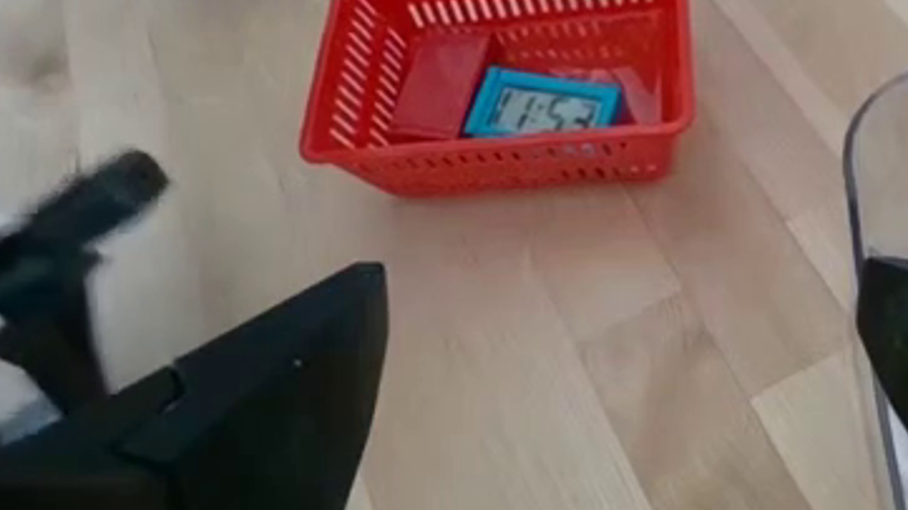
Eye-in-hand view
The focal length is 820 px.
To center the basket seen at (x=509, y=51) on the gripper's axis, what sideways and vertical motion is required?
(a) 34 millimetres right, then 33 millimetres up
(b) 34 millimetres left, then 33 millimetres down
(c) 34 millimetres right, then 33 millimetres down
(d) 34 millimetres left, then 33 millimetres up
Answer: (b) 34 millimetres left, then 33 millimetres down
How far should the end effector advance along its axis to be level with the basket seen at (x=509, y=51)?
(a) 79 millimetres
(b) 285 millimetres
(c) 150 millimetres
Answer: (b) 285 millimetres
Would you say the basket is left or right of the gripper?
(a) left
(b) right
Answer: (a) left
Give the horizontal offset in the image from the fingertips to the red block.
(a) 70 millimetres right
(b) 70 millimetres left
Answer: (b) 70 millimetres left
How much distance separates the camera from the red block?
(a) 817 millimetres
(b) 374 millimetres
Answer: (b) 374 millimetres
